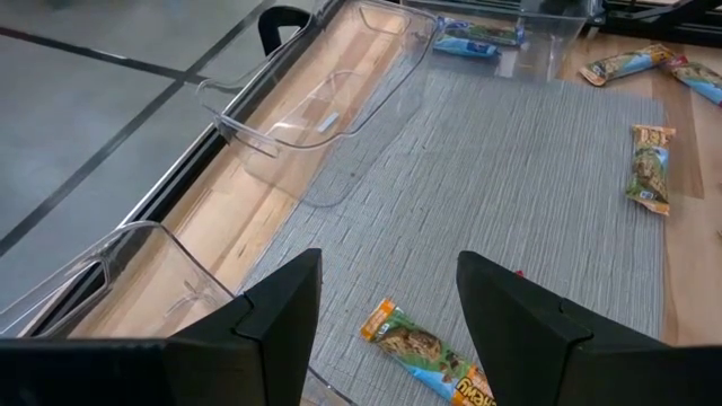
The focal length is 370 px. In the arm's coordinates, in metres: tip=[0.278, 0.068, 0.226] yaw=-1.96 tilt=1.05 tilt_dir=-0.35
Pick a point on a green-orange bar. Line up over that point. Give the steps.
Green-orange bar: at (423, 355)
Spot straight below the gripper: below the image
Gap right in the image ≈ 0.024 m
Gap up in the image ≈ 0.041 m
Image right, in the arm's axes = (cos(yaw), sin(yaw)) = (cos(-1.96), sin(-1.96)) = (-0.379, -0.925)
Image up, in the arm's axes = (-sin(yaw), cos(yaw)) = (0.925, -0.379)
Move = gap right × image right + gap up × image up = 0.024 × (-0.379, -0.925) + 0.041 × (0.925, -0.379) = (0.029, -0.038) m
Goal = tip + move = (0.278, 0.068) + (0.029, -0.038) = (0.307, 0.030) m
Length of the move = √(0.029² + (-0.038)²) = 0.048 m
Lined up before moving (within 0.02 m)? 0.048 ≥ 0.02, so no
